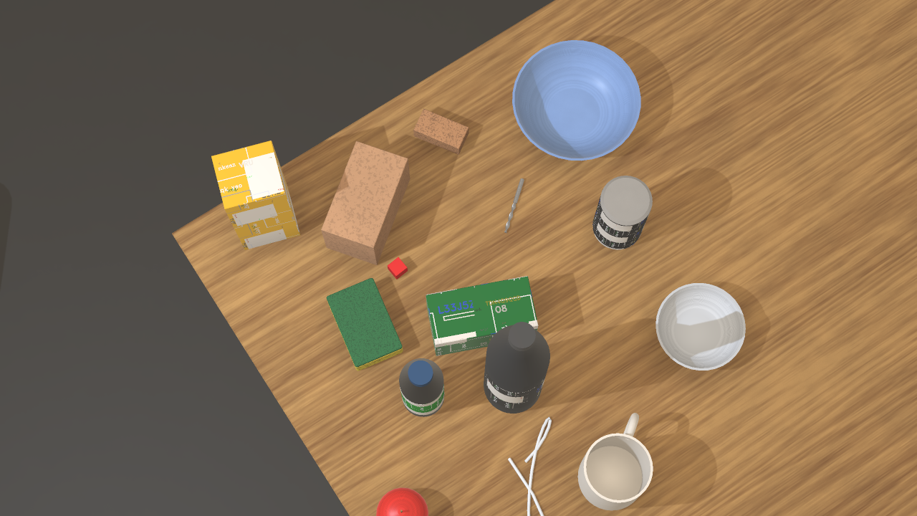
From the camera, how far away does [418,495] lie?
6.217 feet

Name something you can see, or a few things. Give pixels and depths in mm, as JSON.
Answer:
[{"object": "box", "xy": [366, 203], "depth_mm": 1952}]

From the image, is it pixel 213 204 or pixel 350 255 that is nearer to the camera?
pixel 350 255

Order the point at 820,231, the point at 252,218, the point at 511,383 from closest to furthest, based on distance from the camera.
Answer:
1. the point at 511,383
2. the point at 252,218
3. the point at 820,231

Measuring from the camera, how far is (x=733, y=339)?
6.482ft

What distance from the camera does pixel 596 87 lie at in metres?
2.080

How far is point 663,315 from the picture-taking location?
198.2 centimetres

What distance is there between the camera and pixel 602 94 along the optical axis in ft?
6.818

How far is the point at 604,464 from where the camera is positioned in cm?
194.6

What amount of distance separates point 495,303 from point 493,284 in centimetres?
2.5

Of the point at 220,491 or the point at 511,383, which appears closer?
the point at 511,383

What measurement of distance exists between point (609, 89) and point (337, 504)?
44.37 inches

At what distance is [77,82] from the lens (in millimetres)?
3072

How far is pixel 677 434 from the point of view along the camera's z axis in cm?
196.1

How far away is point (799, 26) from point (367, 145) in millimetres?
633

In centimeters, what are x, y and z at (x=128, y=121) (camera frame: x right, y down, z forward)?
(-66.3, -27.4, 305.0)

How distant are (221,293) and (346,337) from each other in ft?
0.604

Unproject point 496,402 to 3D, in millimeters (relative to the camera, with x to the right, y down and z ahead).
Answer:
(48, 184, 1931)
